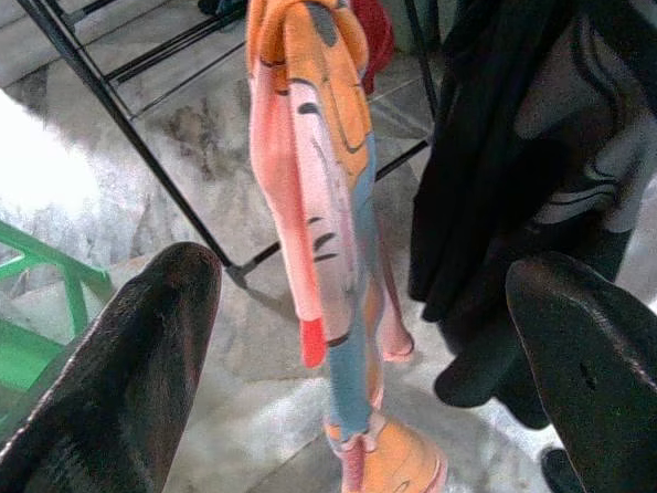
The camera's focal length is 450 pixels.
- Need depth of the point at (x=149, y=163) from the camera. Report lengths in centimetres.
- 68.0 centimetres
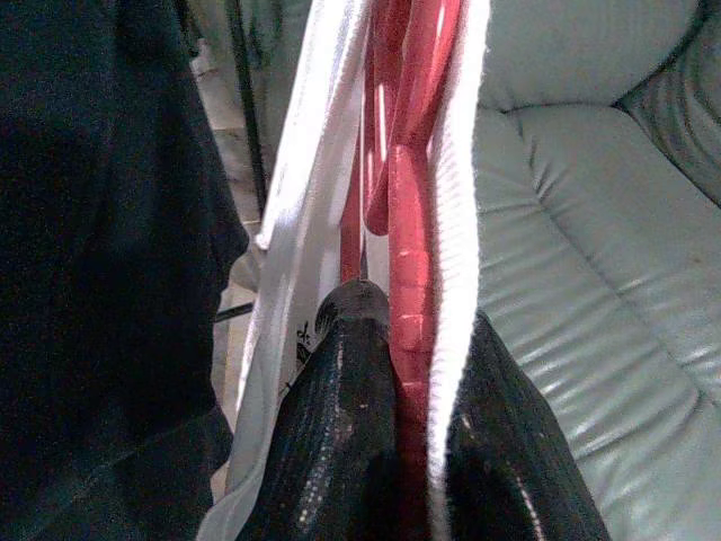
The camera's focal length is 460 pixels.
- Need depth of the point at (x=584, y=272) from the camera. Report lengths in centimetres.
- 54.7 centimetres
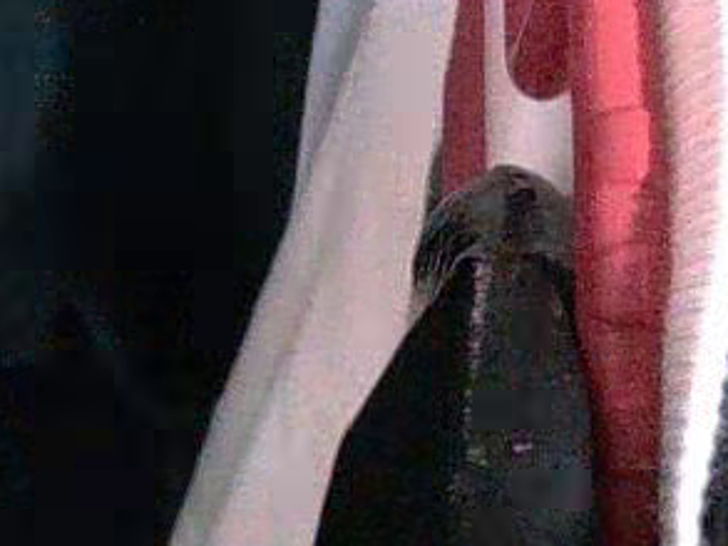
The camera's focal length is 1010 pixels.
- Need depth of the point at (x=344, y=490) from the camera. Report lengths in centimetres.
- 6.5 centimetres
